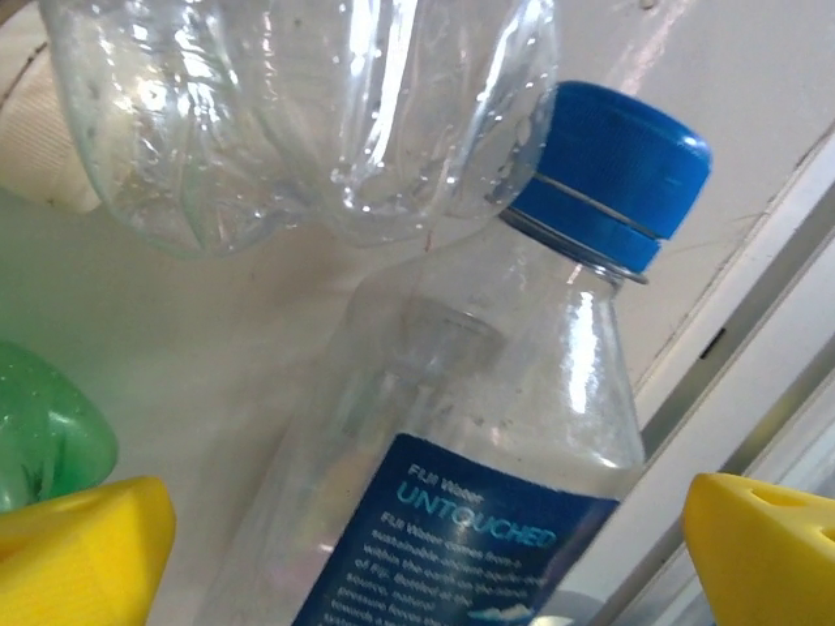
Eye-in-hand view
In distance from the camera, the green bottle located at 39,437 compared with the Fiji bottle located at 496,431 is farther.
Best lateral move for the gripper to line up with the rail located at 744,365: right.
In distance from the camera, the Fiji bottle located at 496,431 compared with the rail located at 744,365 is closer.
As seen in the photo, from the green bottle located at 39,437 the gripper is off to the right.
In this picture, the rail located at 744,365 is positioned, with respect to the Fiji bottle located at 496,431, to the right.
